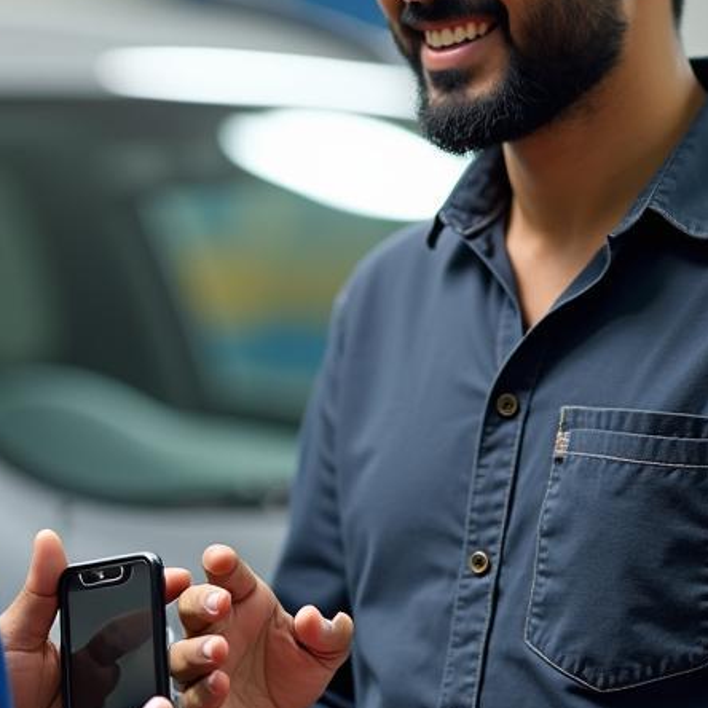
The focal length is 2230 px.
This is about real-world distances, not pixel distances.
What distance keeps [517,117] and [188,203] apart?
65.5 inches

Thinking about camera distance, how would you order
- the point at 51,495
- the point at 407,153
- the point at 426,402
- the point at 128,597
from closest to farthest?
the point at 128,597 → the point at 426,402 → the point at 51,495 → the point at 407,153

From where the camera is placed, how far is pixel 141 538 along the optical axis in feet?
7.91

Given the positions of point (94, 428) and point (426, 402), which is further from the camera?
point (94, 428)

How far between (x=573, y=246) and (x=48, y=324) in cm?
185

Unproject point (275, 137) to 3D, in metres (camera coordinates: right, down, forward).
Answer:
(-0.11, -0.31, 3.16)

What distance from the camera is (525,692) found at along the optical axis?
1.63 meters

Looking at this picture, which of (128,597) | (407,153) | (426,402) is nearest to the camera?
(128,597)

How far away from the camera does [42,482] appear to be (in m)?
2.50

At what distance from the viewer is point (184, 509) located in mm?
2479

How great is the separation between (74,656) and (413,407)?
1.34 ft

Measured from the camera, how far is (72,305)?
359 cm

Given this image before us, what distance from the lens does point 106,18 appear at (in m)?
3.27

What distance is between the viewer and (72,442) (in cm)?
272

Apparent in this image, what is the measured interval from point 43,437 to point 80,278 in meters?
0.92

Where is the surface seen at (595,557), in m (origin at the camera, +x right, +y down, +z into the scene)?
(0.17, 0.15, 1.62)

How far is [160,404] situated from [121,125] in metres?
0.40

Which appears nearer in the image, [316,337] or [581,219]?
[581,219]

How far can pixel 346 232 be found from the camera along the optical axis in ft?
10.4

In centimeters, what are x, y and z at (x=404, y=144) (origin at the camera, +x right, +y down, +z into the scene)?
(7, -29, 314)

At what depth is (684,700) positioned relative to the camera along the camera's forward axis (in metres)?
1.58

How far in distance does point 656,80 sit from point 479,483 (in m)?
0.35
